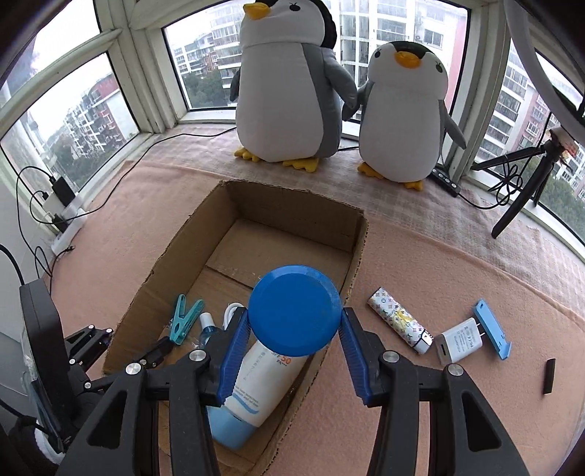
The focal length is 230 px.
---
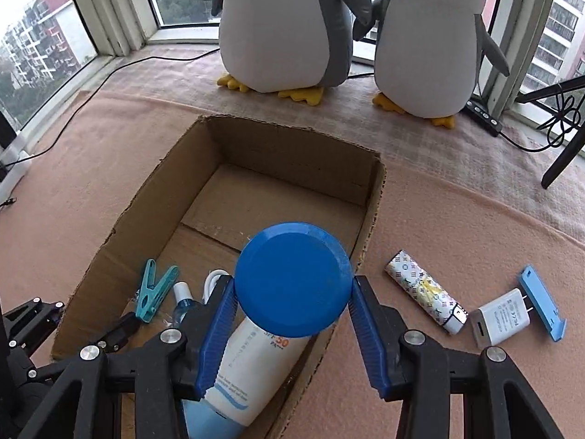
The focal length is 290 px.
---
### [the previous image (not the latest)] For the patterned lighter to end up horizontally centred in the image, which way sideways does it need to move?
left

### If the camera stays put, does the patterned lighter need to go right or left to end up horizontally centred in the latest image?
left

